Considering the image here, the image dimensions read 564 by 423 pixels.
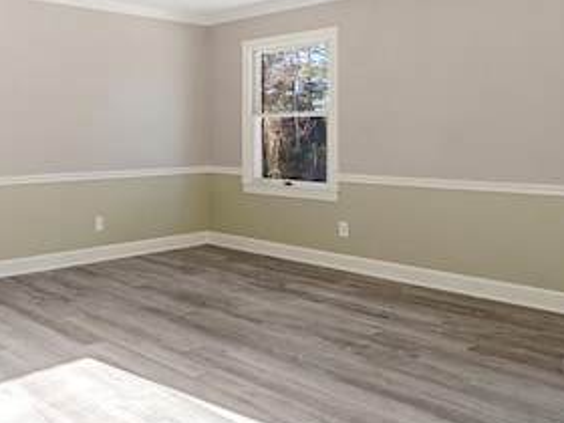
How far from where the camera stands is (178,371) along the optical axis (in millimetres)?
3255

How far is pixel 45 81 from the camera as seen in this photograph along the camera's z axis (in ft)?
16.8

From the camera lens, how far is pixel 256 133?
6397mm

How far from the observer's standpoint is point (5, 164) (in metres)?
4.91

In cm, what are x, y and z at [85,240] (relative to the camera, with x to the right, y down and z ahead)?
(-183, 28, 562)

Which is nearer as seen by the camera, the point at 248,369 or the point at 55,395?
the point at 55,395

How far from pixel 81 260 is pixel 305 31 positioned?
2963mm

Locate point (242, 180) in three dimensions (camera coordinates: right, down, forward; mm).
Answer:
(-434, -329, 6471)

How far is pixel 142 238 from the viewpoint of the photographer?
6.16 meters

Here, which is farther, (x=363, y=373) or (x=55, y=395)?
(x=363, y=373)

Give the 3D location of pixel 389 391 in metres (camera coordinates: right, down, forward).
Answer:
(0.46, 0.82, 3.22)

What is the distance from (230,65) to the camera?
6.44m

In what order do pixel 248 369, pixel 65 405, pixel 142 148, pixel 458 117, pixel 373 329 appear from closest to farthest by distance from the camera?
pixel 65 405 < pixel 248 369 < pixel 373 329 < pixel 458 117 < pixel 142 148

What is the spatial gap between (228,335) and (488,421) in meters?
1.46

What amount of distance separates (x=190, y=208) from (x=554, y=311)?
337cm

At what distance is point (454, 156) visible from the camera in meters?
5.14

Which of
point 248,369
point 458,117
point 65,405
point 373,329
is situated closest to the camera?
point 65,405

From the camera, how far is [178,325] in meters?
4.00

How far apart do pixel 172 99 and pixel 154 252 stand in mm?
1584

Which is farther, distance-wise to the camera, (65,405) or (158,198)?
(158,198)

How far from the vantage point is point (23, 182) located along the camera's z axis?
5.05m

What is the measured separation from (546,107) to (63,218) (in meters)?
3.86

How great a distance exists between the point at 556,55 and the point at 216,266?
10.1 feet
